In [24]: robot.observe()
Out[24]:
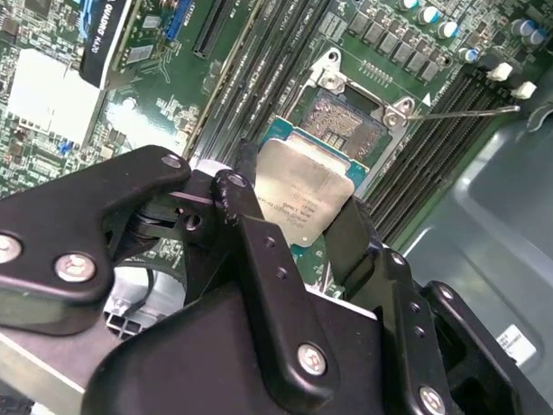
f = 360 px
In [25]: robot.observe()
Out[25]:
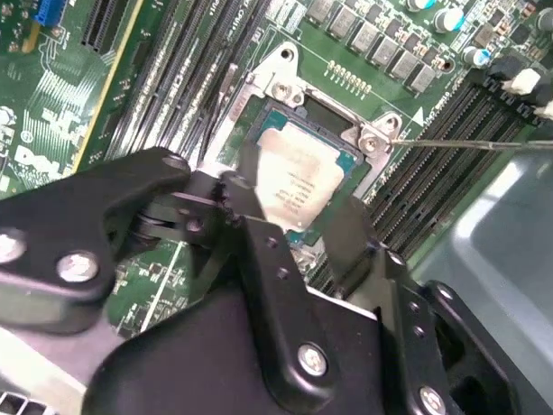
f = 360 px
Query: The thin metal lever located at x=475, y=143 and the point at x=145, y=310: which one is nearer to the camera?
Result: the thin metal lever located at x=475, y=143
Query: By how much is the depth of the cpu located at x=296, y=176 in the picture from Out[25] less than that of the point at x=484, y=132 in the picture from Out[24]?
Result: 7.0 cm
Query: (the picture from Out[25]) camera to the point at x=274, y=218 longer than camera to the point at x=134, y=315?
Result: no
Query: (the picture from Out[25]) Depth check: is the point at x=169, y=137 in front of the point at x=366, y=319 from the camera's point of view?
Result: no
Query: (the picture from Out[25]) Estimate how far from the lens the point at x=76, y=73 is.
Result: 14.9 cm
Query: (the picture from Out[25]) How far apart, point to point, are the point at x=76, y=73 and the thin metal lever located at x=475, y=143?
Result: 18.2 cm
